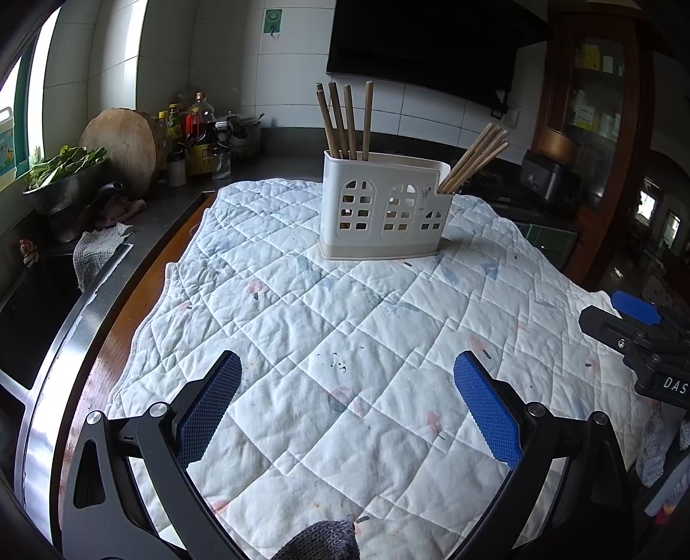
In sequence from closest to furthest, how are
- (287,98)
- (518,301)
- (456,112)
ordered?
(518,301), (287,98), (456,112)

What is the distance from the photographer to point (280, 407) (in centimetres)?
19.6

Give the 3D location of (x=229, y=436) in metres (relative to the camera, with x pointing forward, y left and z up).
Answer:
(0.167, 0.093, -0.124)

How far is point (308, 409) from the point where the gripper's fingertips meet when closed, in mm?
105

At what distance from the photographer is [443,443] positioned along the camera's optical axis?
0.179 metres

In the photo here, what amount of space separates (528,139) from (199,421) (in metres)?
1.757

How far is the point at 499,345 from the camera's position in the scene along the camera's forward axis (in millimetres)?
273

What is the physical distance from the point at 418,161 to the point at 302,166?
2.084 ft

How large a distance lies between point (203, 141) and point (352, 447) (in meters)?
0.875

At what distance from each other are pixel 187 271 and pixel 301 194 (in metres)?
0.344

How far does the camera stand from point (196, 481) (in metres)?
0.129

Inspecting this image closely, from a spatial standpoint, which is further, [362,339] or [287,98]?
[287,98]

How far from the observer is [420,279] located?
36.0cm

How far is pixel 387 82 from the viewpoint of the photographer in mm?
943

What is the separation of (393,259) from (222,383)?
335mm

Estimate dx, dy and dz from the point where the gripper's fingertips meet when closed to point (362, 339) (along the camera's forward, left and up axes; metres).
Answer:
(0.135, -0.015, -0.027)

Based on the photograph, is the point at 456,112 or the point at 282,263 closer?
the point at 282,263

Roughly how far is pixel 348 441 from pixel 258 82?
49.29 inches

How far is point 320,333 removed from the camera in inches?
10.51

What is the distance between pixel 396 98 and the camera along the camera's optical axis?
0.991m

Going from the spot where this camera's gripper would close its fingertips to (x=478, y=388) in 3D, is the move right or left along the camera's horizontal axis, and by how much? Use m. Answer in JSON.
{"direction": "right", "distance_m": 0.050}

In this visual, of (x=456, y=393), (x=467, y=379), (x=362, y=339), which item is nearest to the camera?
(x=467, y=379)

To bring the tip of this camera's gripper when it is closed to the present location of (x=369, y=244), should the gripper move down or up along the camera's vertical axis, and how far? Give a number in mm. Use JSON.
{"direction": "up", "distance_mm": 84}

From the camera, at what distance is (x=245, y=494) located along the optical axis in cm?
13.2

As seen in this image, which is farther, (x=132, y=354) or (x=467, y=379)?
(x=132, y=354)

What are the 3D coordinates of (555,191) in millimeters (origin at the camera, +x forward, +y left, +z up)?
(861, -915, 385)

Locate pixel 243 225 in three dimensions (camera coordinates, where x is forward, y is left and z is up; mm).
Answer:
(442, 185, 95)
